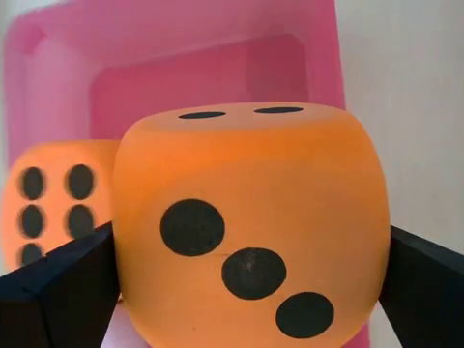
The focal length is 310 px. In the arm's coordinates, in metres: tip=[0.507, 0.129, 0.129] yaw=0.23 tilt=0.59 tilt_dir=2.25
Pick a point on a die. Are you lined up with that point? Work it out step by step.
Die: at (250, 221)
Spot straight below the gripper: (238, 231)
Gap right in the picture ≈ 0.010 m
Gap up in the picture ≈ 0.002 m
Picture right, in the arm's axes = (cos(yaw), sin(yaw)) = (cos(0.23), sin(0.23)) = (0.974, 0.228)
Picture up, in the arm's axes = (-sin(yaw), cos(yaw)) = (-0.228, 0.974)
Move = gap right × picture right + gap up × picture up = 0.010 × (0.974, 0.228) + 0.002 × (-0.228, 0.974) = (0.009, 0.004) m
Target = tip + move = (0.507, 0.129) + (0.009, 0.004) = (0.516, 0.133) m
Length of the move = √(0.009² + 0.004²) = 0.010 m
Lined up (within 0.02 m)? 0.010 < 0.02, so yes
